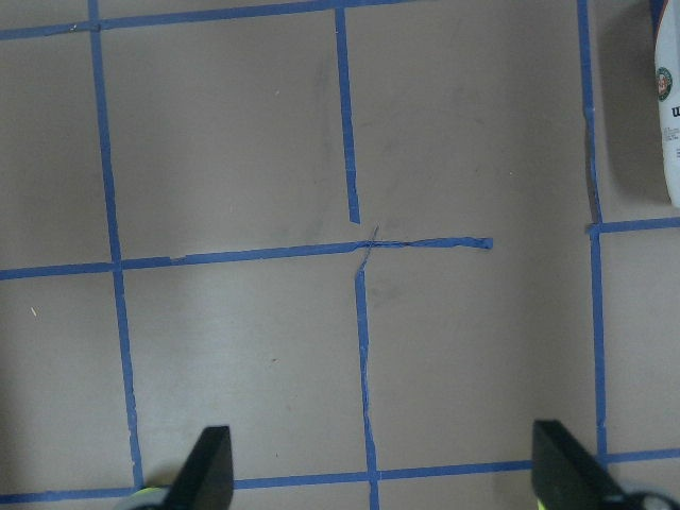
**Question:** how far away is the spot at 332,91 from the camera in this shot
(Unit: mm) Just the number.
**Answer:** 482

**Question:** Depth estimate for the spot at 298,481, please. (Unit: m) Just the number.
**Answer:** 0.510

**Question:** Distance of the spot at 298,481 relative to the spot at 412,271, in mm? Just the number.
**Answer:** 248

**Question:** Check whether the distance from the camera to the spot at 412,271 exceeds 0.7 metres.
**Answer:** No

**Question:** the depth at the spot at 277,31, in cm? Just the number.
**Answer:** 47.8

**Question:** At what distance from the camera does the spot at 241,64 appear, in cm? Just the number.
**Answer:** 48.0

